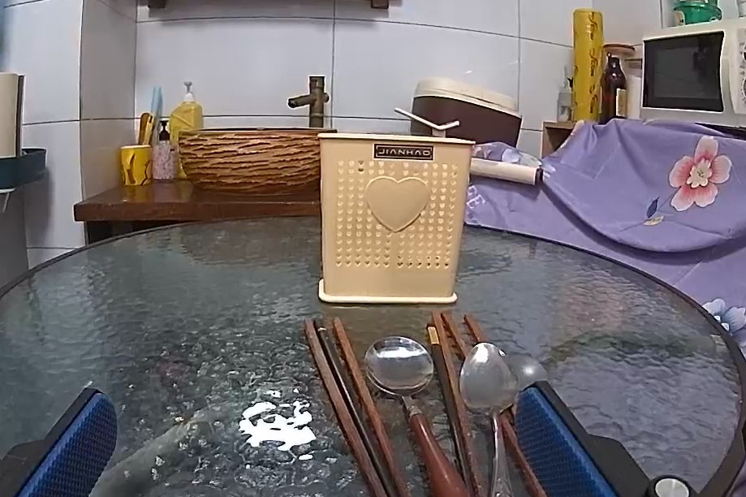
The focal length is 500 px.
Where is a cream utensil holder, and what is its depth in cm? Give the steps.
Pixel: (392, 192)
Edge pixels: (321, 217), (463, 220)
Size in pixels = √((463 - 321)² + (220 - 217)²) = 142 px
True size ≈ 13.1 cm
Distance from the camera = focal length · true size / size in pixels = 500 · 13.1 / 142 = 46.1 cm
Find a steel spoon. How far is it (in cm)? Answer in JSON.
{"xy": [487, 382], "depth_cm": 28.5}
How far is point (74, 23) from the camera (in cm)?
95.9
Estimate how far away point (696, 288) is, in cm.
67.4
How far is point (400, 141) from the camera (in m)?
0.429
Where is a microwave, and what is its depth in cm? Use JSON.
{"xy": [708, 71], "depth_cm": 82.2}
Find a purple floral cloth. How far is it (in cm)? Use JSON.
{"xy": [744, 210], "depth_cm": 62.8}
